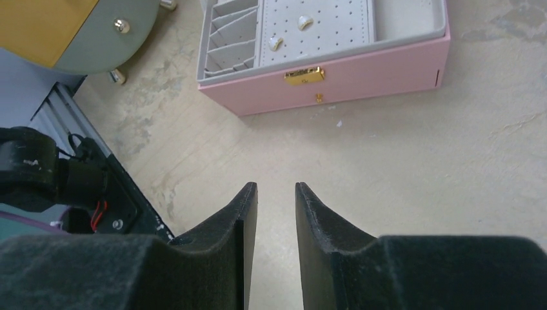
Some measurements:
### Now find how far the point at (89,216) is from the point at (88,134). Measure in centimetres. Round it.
Estimated: 15 centimetres.

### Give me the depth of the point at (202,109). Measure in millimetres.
Approximately 387 millimetres.

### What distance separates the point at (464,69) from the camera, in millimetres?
That's 262 millimetres.

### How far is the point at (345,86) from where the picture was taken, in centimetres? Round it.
About 27 centimetres from the camera.

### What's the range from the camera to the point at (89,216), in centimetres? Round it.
It's roughly 42 centimetres from the lens.

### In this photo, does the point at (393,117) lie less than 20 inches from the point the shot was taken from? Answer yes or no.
yes

